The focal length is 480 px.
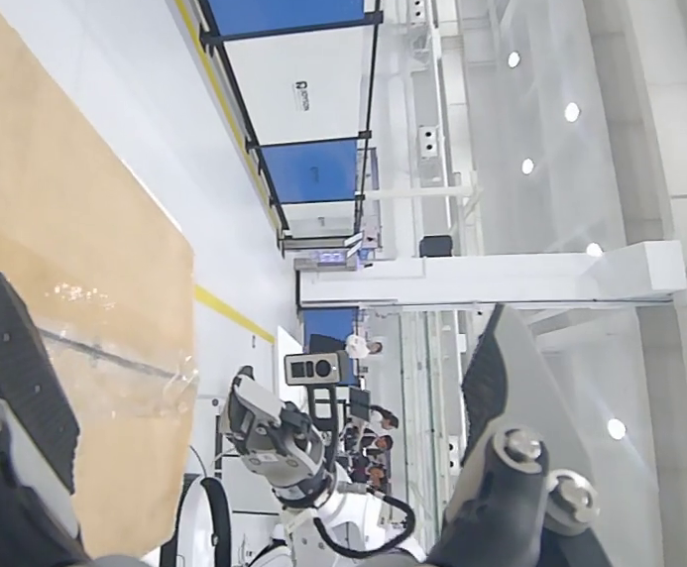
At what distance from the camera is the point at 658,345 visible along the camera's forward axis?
16.976 feet

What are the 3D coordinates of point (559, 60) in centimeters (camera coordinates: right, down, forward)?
(242.0, -252.5, 577.9)

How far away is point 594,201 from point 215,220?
4.241 m

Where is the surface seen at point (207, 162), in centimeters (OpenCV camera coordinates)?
(-91.8, -83.8, 314.5)

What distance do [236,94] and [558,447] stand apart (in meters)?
3.901

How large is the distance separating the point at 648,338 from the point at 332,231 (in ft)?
11.949

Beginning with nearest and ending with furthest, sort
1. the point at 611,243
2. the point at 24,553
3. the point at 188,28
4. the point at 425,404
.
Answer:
the point at 24,553 → the point at 188,28 → the point at 611,243 → the point at 425,404

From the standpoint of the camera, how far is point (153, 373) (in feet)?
1.016

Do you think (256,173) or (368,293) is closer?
(256,173)

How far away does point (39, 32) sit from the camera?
1303mm

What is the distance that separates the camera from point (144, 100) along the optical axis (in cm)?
211.1

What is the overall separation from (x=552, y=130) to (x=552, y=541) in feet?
21.882

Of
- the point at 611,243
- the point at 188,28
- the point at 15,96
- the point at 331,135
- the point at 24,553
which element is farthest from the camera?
the point at 611,243

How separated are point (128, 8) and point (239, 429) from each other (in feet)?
7.213

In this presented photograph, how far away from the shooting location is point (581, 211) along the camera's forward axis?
5.794 m

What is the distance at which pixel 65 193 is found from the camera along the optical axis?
20.9 centimetres

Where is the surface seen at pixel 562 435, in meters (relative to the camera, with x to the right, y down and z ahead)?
(0.039, 0.027, 0.092)

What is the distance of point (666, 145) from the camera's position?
4.778 metres

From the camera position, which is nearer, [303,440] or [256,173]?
[303,440]

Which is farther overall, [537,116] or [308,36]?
[537,116]

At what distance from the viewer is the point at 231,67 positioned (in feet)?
10.859

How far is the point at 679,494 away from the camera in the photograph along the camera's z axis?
16.187ft

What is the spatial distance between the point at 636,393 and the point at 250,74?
4885 mm
